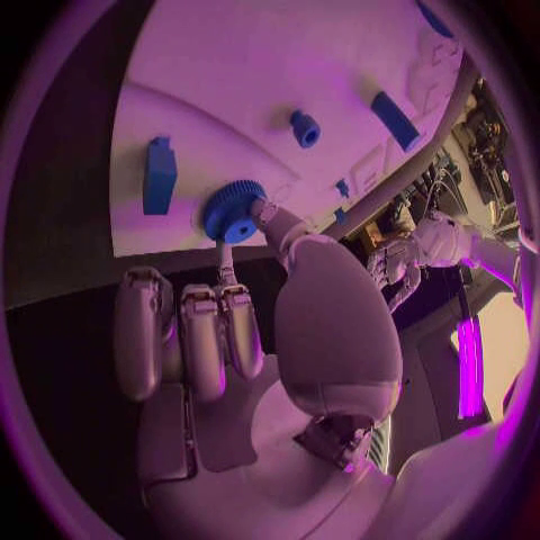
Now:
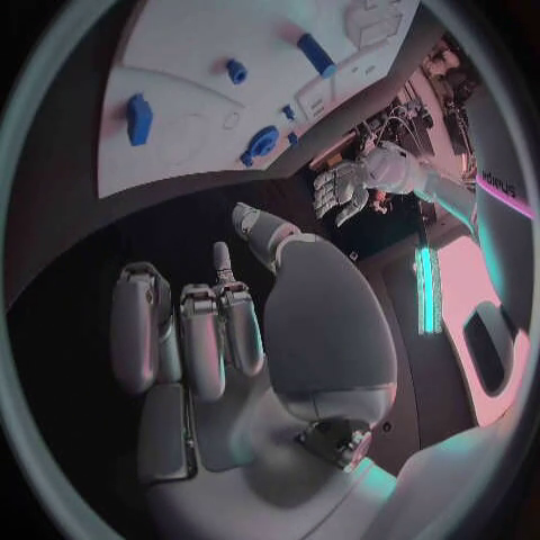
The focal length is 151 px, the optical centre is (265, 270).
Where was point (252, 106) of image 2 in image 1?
[307, 178]
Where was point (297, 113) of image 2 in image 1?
[351, 188]
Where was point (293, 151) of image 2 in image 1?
[336, 226]
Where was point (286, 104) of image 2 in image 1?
[341, 177]
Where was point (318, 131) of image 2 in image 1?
[364, 205]
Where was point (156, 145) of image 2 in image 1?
[185, 213]
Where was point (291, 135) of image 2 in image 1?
[339, 210]
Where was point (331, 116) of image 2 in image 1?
[378, 189]
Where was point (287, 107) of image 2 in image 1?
[342, 181]
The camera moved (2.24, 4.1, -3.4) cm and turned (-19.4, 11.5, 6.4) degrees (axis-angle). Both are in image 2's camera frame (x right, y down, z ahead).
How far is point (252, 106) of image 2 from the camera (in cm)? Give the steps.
In image 1: (307, 178)
Lens distortion: too large to triangulate
Depth ≈ 14.7 cm
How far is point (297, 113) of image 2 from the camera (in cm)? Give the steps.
In image 1: (351, 188)
Lens distortion: too large to triangulate
Depth ≈ 21.4 cm
